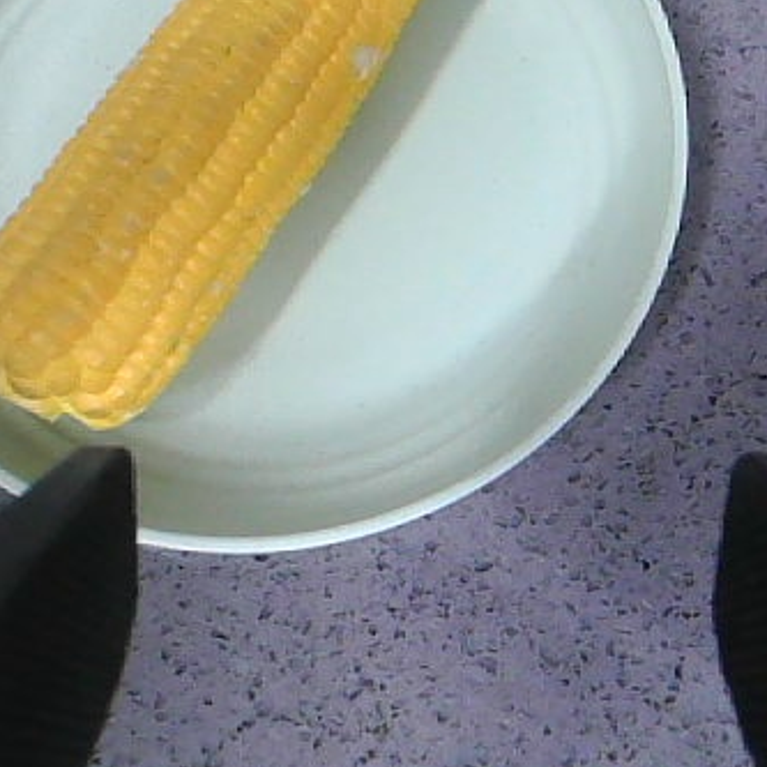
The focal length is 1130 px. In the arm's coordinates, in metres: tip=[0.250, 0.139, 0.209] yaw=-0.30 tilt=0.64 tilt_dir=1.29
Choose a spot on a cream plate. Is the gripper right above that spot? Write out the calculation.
Cream plate: pixel (454, 286)
Where the gripper would land: (432, 548)
Offset right in the picture ≈ 0.004 m
Offset up in the picture ≈ 0.061 m
Picture right, in the arm's axes = (cos(yaw), sin(yaw)) = (cos(-0.30), sin(-0.30)) = (0.955, -0.296)
Picture up, in the arm's axes = (-sin(yaw), cos(yaw)) = (0.296, 0.955)
Move = offset right × picture right + offset up × picture up = 0.004 × (0.955, -0.296) + 0.061 × (0.296, 0.955) = (0.022, 0.057) m
Goal = tip + move = (0.250, 0.139) + (0.022, 0.057) = (0.272, 0.196) m
Length of the move = √(0.022² + 0.057²) = 0.061 m
Lined up (within 0.02 m)? 0.061 ≥ 0.02, so no
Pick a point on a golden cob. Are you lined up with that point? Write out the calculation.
Golden cob: pixel (93, 298)
Where the gripper would land: (432, 548)
Offset right in the picture ≈ -0.068 m
Offset up in the picture ≈ 0.047 m
Picture right, in the arm's axes = (cos(yaw), sin(yaw)) = (cos(-0.30), sin(-0.30)) = (0.955, -0.296)
Picture up, in the arm's axes = (-sin(yaw), cos(yaw)) = (0.296, 0.955)
Move = offset right × picture right + offset up × picture up = -0.068 × (0.955, -0.296) + 0.047 × (0.296, 0.955) = (-0.051, 0.065) m
Goal = tip + move = (0.250, 0.139) + (-0.051, 0.065) = (0.199, 0.204) m
Length of the move = √((-0.051)² + 0.065²) = 0.083 m
Lined up (within 0.02 m)? 0.083 ≥ 0.02, so no
